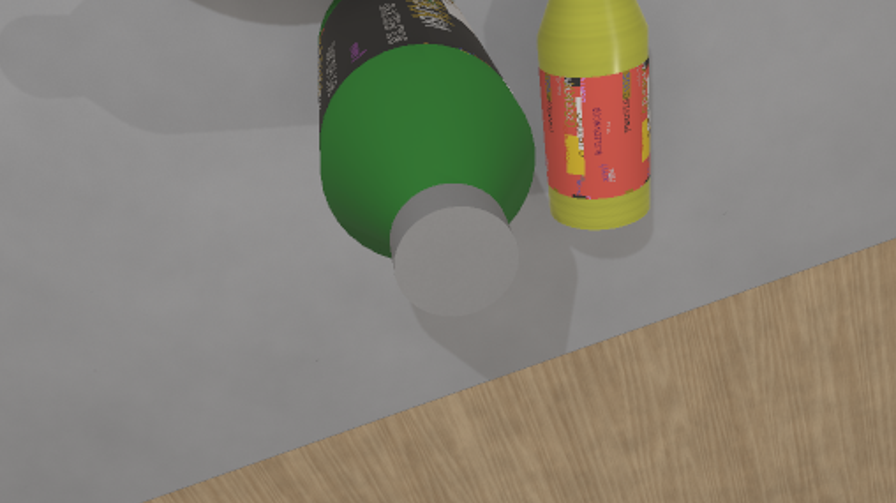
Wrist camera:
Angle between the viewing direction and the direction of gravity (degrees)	30
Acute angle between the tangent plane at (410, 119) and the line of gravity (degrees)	27
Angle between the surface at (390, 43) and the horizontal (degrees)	90
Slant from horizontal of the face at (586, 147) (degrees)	26
